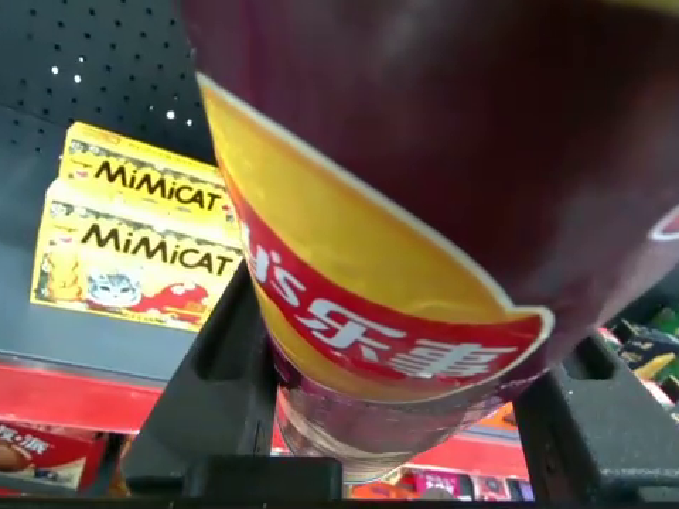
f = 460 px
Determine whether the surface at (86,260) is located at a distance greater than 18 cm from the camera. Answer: yep
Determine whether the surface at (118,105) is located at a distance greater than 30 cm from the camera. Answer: yep
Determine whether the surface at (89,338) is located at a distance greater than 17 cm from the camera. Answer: yep
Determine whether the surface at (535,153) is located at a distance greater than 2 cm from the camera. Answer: yep
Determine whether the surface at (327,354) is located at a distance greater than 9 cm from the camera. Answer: nope
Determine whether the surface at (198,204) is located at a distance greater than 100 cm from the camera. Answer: nope
